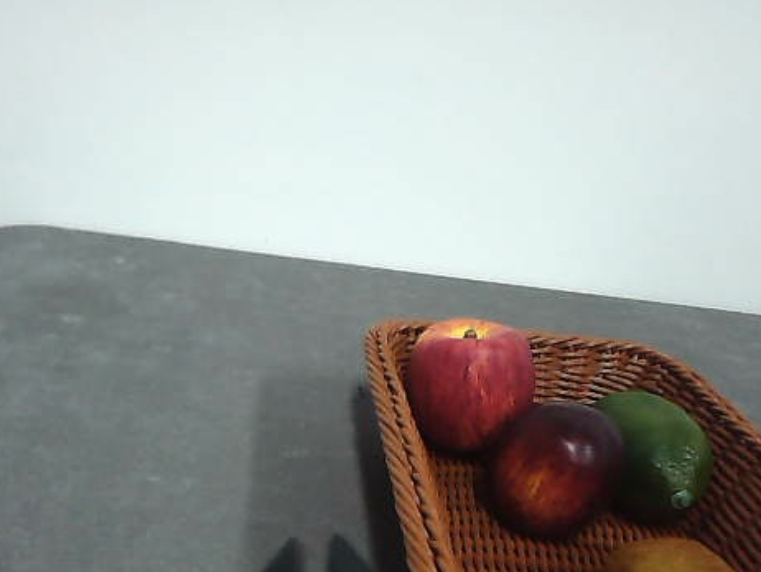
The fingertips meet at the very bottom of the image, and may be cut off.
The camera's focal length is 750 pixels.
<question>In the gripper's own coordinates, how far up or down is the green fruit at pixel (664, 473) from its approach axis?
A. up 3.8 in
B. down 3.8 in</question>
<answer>B. down 3.8 in</answer>
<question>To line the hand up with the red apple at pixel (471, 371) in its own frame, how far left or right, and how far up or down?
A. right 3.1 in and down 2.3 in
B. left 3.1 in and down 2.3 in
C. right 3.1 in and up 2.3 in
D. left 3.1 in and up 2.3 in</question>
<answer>A. right 3.1 in and down 2.3 in</answer>
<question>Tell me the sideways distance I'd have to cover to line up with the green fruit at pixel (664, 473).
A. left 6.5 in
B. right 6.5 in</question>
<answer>B. right 6.5 in</answer>
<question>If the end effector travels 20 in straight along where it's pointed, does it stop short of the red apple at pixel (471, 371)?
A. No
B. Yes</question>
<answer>A. No</answer>
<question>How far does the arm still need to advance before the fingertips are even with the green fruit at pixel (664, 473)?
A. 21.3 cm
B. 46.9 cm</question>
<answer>A. 21.3 cm</answer>
